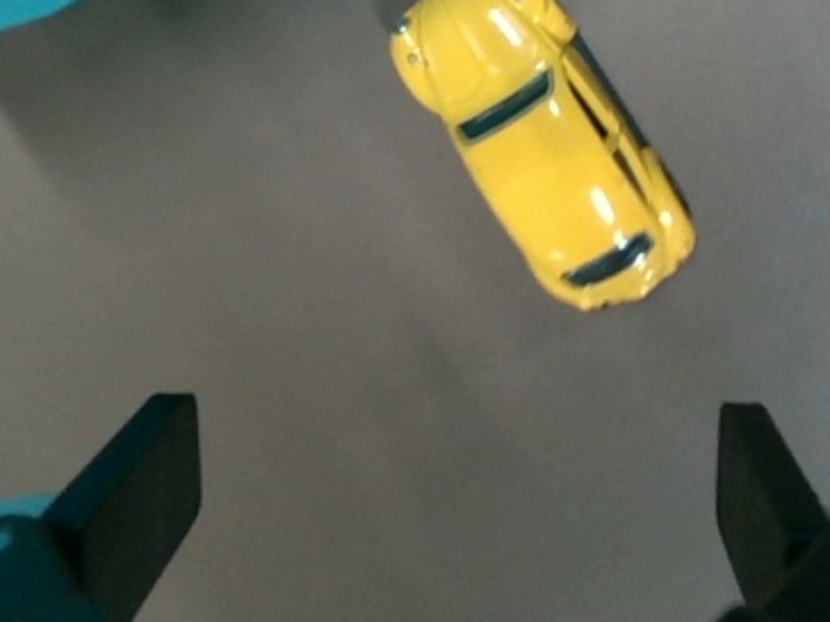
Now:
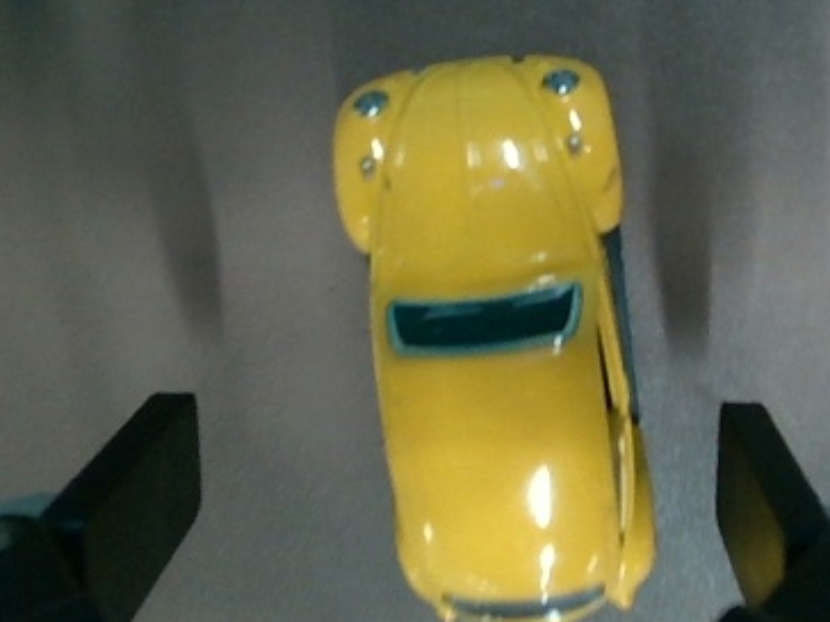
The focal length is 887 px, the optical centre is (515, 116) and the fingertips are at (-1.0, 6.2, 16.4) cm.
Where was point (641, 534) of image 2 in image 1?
[663, 193]
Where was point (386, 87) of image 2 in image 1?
[408, 14]
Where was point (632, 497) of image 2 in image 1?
[644, 175]
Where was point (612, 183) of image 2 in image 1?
[548, 6]
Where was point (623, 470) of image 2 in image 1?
[629, 160]
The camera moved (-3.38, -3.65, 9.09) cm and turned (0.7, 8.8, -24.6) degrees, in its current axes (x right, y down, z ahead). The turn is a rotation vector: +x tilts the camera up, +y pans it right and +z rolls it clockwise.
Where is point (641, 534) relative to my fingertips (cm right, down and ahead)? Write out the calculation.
Same point in image 1: (663, 193)
Lens distortion: small
Corrected for the turn = (663, 193) rotated by (-0.7, -8.8, 24.6) degrees = (482, 228)
Disparity in y = 228 − 534 = -306 px
Pixels from centre = 228 − 116 = 112 px
Depth = (focal length × move down − pixels from centre × move ahead) / disparity = (887 × (-3.65) − 112 × 9.09) / (-306) = (-3237.55 − 1018.08) / (-306) = -4255.63 / (-306) = 13.9 cm
Right of the camera = (x − centre x) × depth / focal length = (641 − 515) × 13.9 / 887 = 2.0 cm
Down from the camera = (y − centre y) × depth / focal length = (534 − 116) × 13.9 / 887 = 6.6 cm
From the fingertips = (right, down, depth) − fingertips = (2.0, 6.6, 13.9) − (-1.0, 6.2, 16.4) = (3.0, 0.4, -2.5) cm
Is that point where the fingertips would close? maybe
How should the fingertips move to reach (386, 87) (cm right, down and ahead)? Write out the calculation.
Same point in image 1: (408, 14)
Lens distortion: small
Corrected for the turn = (408, 14) rotated by (-0.7, -8.8, 24.6) degrees = (323, -43)
Disparity in y = -43 − 87 = -130 px
Pixels from centre = -43 − 116 = -159 px
Depth = (focal length × move down − pixels from centre × move ahead) / disparity = (887 × (-3.65) − (-159) × 9.09) / (-130) = (-3237.55 − (-1445.31)) / (-130) = -1792.24 / (-130) = 13.8 cm
Right of the camera = (x − centre x) × depth / focal length = (386 − 515) × 13.8 / 887 = -2.0 cm
Down from the camera = (y − centre y) × depth / focal length = (87 − 116) × 13.8 / 887 = -0.5 cm
From the fingertips = (right, down, depth) − fingertips = (-2.0, -0.5, 13.8) − (-1.0, 6.2, 16.4) = (-1.0, -6.7, -2.6) cm
Is that point where the fingertips would close? no
